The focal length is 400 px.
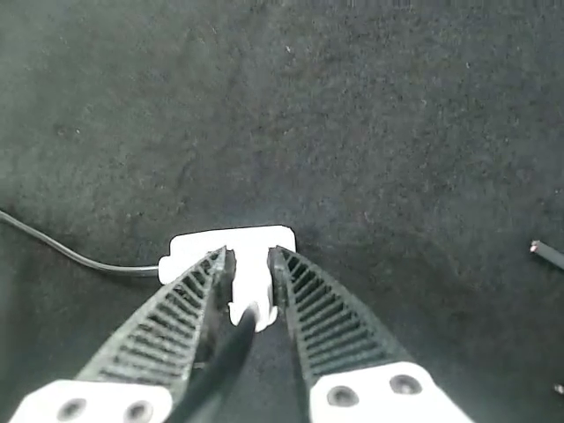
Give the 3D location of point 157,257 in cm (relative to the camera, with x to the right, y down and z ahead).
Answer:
(-6.4, 2.2, 19.2)

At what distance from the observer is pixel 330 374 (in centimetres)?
8.4

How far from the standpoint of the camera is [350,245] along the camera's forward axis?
0.179 metres

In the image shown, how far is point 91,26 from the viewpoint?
218 mm

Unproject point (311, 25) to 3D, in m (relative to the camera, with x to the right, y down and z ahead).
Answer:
(0.011, -0.093, 0.199)

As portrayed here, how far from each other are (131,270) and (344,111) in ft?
0.418

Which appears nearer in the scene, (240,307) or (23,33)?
(240,307)

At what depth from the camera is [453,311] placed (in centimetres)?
16.8

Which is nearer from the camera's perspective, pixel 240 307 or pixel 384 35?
pixel 240 307

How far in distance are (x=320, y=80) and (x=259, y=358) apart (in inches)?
5.23

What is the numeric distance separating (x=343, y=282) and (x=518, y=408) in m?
0.084

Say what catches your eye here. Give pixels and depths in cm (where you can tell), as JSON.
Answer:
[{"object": "white plug", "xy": [251, 285], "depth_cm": 12.5}, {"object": "white socket block", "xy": [231, 241]}]

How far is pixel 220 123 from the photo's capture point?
0.648 ft

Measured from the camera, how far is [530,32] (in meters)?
0.182

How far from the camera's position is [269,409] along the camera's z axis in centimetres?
17.2

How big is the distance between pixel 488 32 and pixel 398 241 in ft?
0.349

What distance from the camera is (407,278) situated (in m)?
0.173

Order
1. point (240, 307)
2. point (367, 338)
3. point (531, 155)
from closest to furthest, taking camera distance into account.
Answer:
point (367, 338)
point (240, 307)
point (531, 155)
